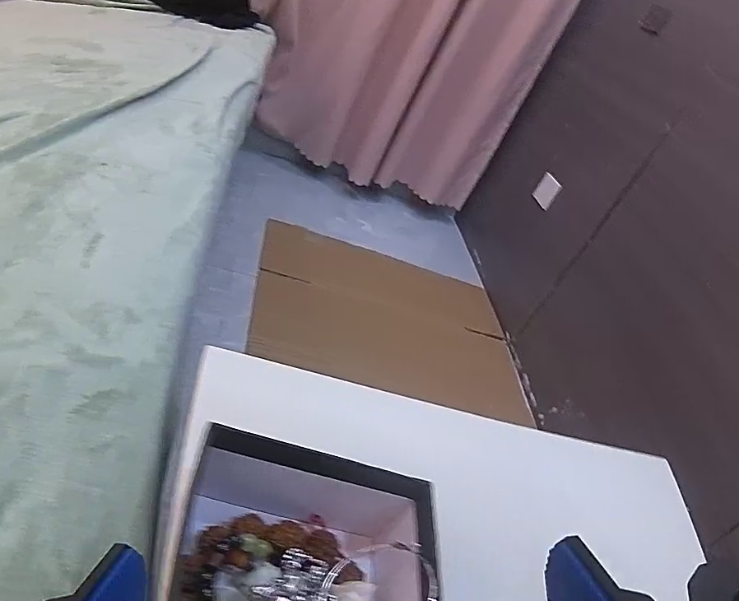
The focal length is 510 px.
In the actual world, the spot at pixel (37, 524) is how far from the spot at pixel (374, 395)?
Options: 22.4 centimeters | 32.3 centimeters
Answer: 22.4 centimeters
In the actual world, the spot at pixel (368, 20) is how far from the spot at pixel (402, 177)?
Options: 56.1 centimeters | 233.1 centimeters | 114.3 centimeters
Answer: 56.1 centimeters
In the actual world, the spot at pixel (653, 97) is how far from the spot at pixel (656, 401)?
Options: 101.7 centimeters | 72.6 centimeters
Answer: 72.6 centimeters
Of the spot at pixel (37, 524) and the spot at pixel (355, 440), which lies nearer to the camera?
Options: the spot at pixel (37, 524) | the spot at pixel (355, 440)
Answer: the spot at pixel (37, 524)
